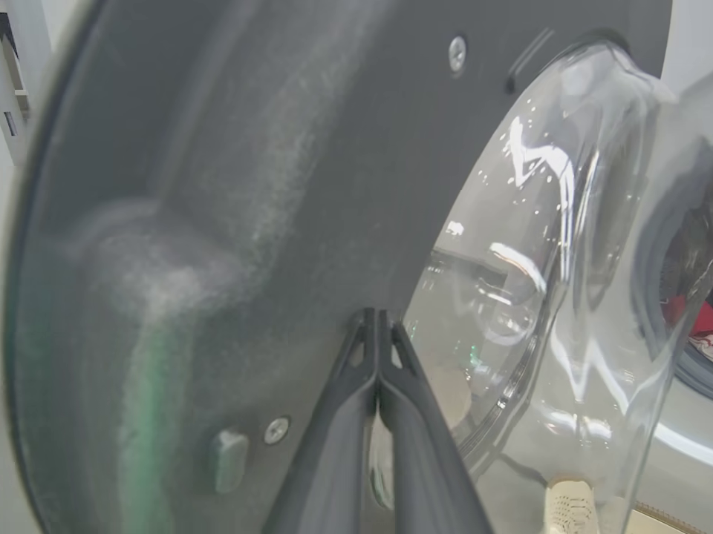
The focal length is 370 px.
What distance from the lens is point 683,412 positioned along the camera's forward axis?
37.1 cm

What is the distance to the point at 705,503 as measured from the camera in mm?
377

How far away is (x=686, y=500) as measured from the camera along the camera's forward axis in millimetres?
390

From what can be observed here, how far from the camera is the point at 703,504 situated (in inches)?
14.92
